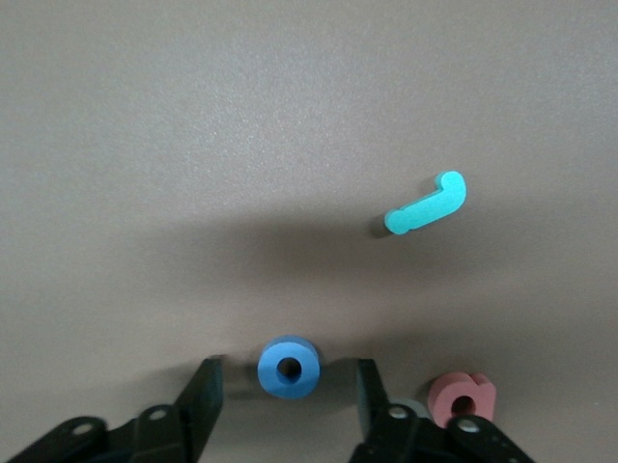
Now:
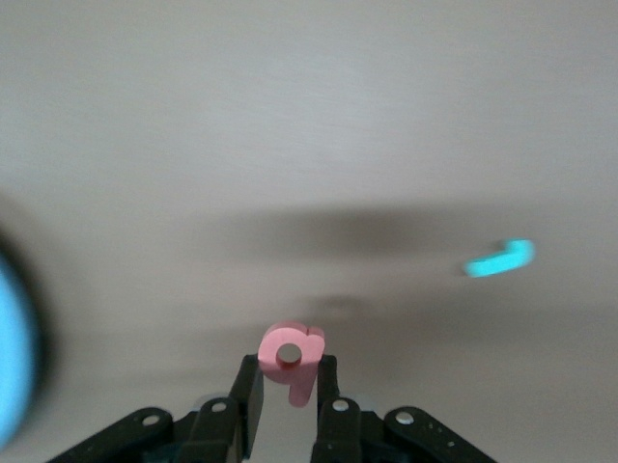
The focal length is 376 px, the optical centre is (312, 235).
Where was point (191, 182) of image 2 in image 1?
out of view
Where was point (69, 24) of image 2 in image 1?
out of view
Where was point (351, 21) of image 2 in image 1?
out of view
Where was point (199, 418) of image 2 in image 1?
on the gripper
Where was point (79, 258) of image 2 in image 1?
out of view
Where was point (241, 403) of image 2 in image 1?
on the gripper
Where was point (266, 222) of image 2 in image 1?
[78, 193]
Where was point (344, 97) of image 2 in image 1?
out of view
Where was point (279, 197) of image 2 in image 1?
[91, 153]
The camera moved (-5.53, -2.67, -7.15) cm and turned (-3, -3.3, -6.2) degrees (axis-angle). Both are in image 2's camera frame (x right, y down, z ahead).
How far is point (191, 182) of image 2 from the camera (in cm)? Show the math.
Match in image 1: out of view, so can't triangulate
Estimated depth ≈ 22.3 cm
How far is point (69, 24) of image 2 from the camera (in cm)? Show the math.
Match in image 1: out of view, so can't triangulate
Estimated depth ≈ 21.2 cm
